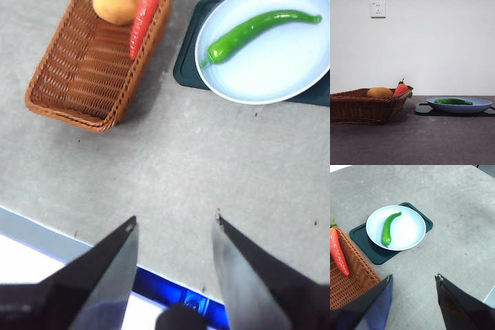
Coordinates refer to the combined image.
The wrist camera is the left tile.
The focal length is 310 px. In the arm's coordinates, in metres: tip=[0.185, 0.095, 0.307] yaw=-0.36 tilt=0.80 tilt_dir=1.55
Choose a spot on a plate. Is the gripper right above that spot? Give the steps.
Plate: pixel (295, 69)
Going straight down, the gripper lands at: (250, 270)
Offset right in the picture ~ 0.084 m
Offset up in the picture ~ 0.263 m
Picture right, in the arm's axes = (cos(yaw), sin(yaw)) = (cos(-0.36), sin(-0.36)) = (0.936, -0.352)
Picture up, in the arm's axes = (-sin(yaw), cos(yaw)) = (0.352, 0.936)
Move = offset right * picture right + offset up * picture up = 0.084 * (0.936, -0.352) + 0.263 * (0.352, 0.936) = (0.171, 0.217) m
New position = tip + move = (0.185, 0.095) + (0.171, 0.217) = (0.356, 0.312) m
Length of the move = sqrt(0.171**2 + 0.217**2) = 0.276 m
Lined up (within 0.02 m)? 0.276 >= 0.02, so no
